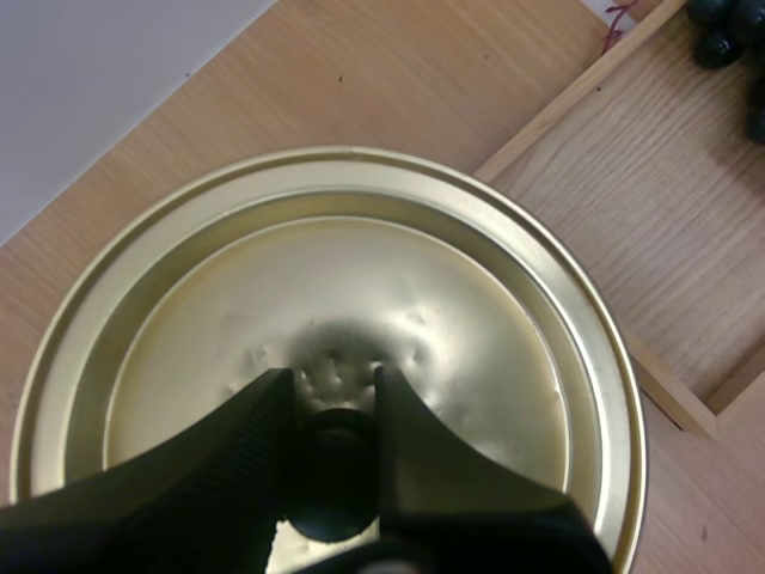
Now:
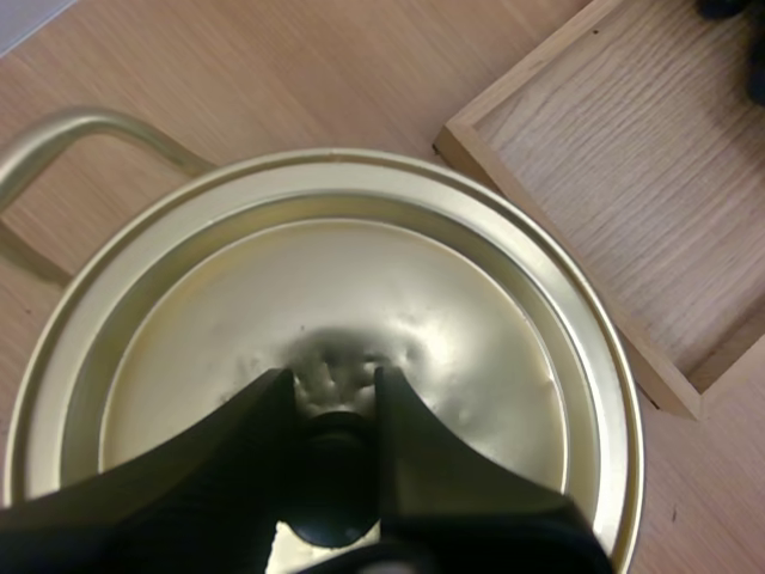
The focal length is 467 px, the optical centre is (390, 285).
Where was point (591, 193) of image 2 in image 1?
[602, 232]
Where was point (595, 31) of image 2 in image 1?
[598, 89]
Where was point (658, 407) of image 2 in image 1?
[681, 429]
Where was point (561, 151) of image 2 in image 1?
[572, 196]
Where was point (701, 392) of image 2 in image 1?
[716, 414]
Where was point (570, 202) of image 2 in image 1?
[583, 242]
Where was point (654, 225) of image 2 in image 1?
[665, 258]
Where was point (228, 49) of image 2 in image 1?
[281, 129]
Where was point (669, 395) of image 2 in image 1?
[687, 416]
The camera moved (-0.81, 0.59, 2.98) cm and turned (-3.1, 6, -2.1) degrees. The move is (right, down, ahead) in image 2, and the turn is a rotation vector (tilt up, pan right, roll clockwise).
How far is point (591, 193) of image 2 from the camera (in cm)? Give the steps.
Same point in image 1: (602, 232)
Lens distortion: small
Without the rotation = (602, 232) rotated by (3.1, -6, 2.1) degrees = (549, 216)
Parallax in x = 549 - 591 = -42 px
Pixels from centre = 549 - 390 = 159 px
Depth = (focal length × move right - pixels from centre × move ahead) / parallax = (467 × (-0.81) - 159 × 2.98) / (-42) = (-378.27 - 473.82) / (-42) = -852.09 / (-42) = 20.3 cm
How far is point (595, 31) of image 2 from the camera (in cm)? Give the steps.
Same point in image 1: (598, 89)
Lens distortion: small
Without the rotation = (598, 89) rotated by (3.1, -6, 2.1) degrees = (553, 74)
Parallax in y = 74 - 31 = 43 px
Pixels from centre = 74 - 285 = -211 px
Depth = (focal length × move down - pixels from centre × move ahead) / parallax = (467 × 0.59 - (-211) × 2.98) / 43 = (275.53 - (-628.78)) / 43 = 904.31 / 43 = 21.0 cm
